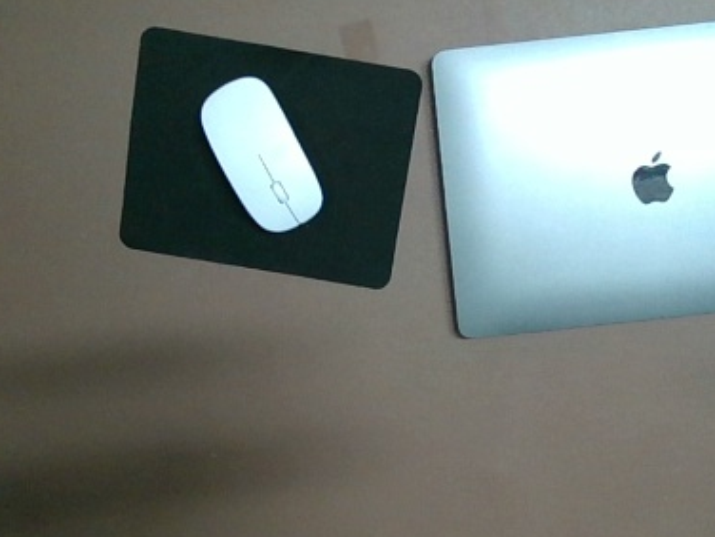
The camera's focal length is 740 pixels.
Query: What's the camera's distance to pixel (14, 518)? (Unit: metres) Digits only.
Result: 0.600
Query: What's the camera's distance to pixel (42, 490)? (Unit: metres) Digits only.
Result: 0.595
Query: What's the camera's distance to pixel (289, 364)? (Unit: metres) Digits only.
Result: 0.571
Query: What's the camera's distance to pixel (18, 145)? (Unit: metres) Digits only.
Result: 0.565
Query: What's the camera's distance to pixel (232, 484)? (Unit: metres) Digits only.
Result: 0.584
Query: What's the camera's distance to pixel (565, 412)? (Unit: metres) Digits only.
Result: 0.560
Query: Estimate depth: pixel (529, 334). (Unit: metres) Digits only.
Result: 0.555
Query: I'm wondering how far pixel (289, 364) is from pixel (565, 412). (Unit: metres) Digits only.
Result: 0.217
